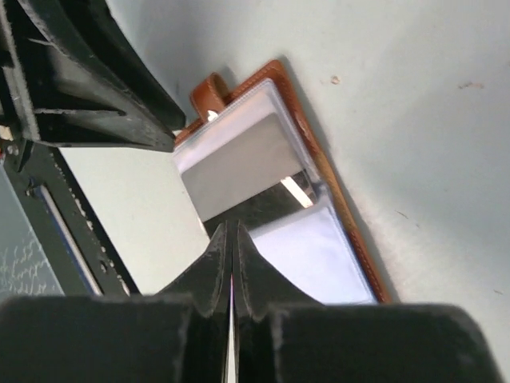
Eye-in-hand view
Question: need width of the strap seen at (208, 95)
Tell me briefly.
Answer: Maybe 0.024 m.

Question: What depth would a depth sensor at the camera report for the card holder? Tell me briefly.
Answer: Close to 0.218 m.

